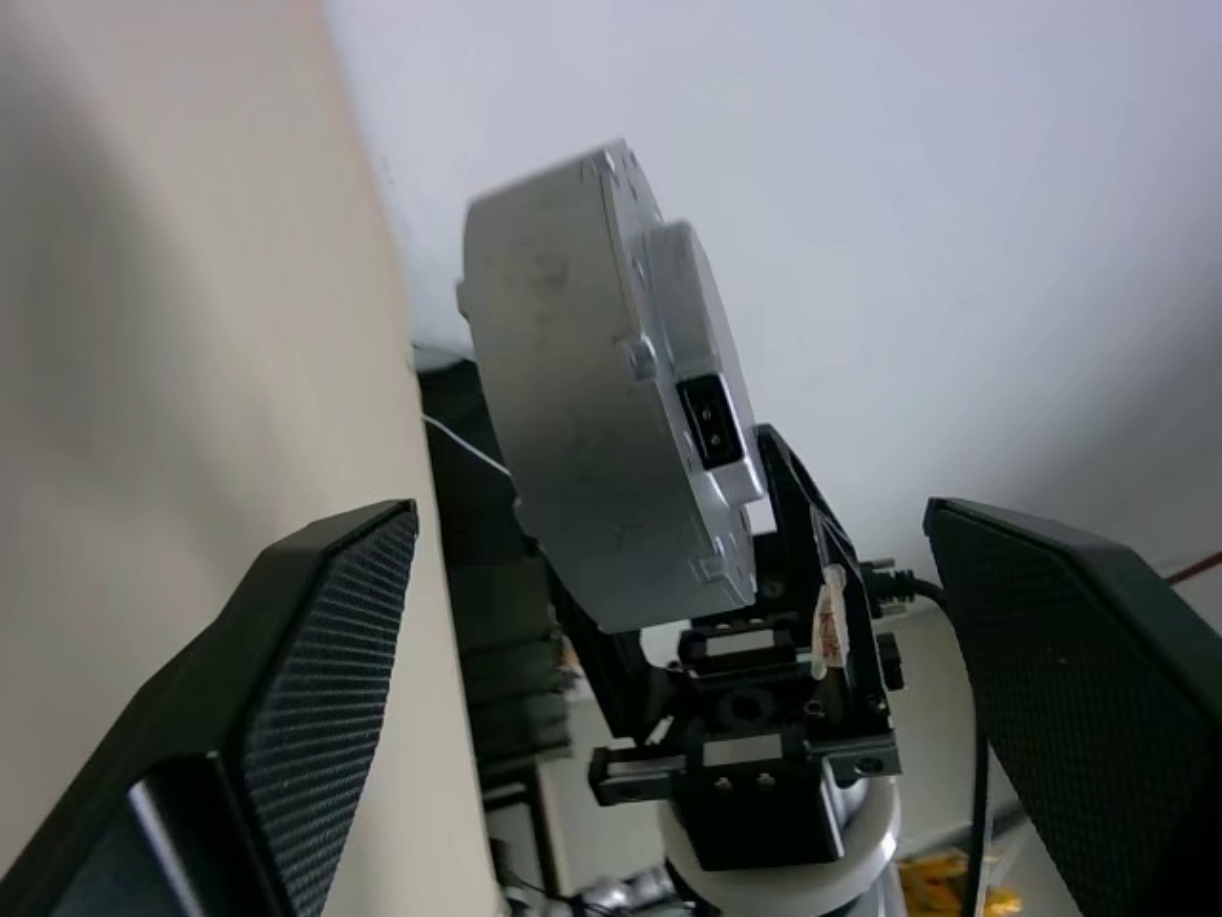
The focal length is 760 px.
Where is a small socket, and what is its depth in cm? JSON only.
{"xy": [694, 413], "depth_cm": 11.1}
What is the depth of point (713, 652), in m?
0.188
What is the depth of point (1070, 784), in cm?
7.2
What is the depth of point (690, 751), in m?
0.176
